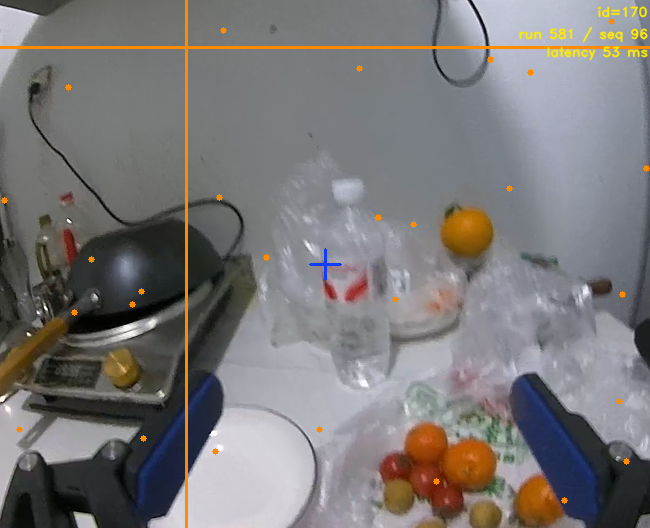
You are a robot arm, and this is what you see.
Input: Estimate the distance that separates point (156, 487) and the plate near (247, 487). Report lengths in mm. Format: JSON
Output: {"result_mm": 232}
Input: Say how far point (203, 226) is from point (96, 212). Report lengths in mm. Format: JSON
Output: {"result_mm": 297}
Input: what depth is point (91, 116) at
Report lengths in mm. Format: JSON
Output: {"result_mm": 643}
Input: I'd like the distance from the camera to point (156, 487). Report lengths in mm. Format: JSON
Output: {"result_mm": 65}
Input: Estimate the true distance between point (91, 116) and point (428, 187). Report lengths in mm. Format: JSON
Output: {"result_mm": 789}
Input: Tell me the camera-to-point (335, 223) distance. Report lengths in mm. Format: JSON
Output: {"result_mm": 353}
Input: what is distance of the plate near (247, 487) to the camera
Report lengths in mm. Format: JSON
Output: {"result_mm": 252}
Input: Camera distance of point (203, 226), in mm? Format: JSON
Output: {"result_mm": 706}
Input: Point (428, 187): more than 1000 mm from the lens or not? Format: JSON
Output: {"result": false}
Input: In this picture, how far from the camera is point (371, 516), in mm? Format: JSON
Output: {"result_mm": 218}
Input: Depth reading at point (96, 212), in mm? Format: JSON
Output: {"result_mm": 706}
